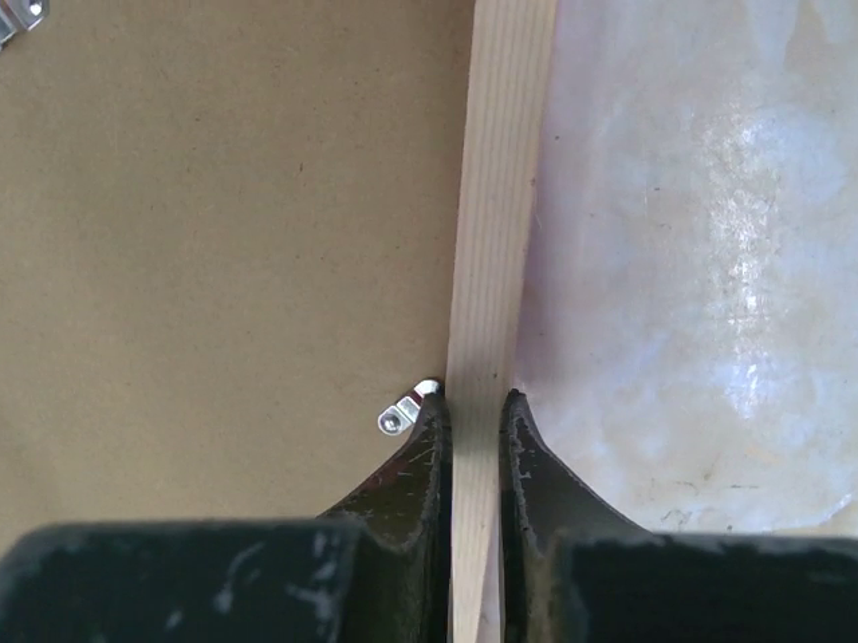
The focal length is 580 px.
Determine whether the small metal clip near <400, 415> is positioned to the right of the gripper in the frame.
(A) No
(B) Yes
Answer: (A) No
